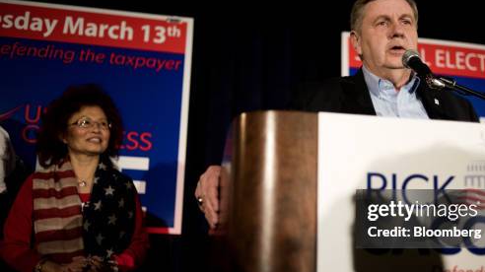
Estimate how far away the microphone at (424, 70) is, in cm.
123.7
